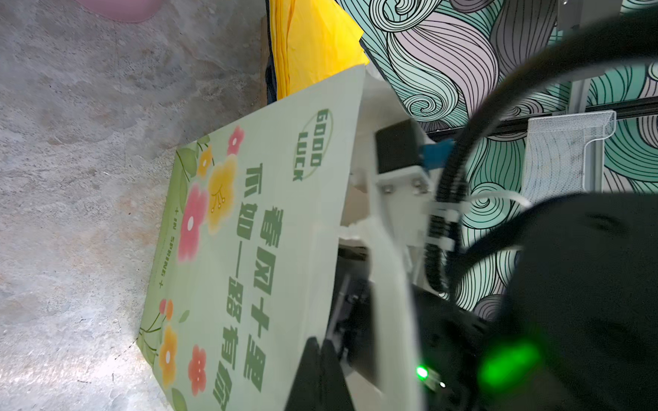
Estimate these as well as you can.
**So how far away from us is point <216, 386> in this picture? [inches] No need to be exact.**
5 in

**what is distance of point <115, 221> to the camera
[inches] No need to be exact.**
10 in

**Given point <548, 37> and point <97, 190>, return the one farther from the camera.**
point <548, 37>

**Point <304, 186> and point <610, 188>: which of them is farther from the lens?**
point <610, 188>

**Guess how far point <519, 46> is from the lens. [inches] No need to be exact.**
23 in

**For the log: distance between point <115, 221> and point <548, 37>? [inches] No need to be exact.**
32 in

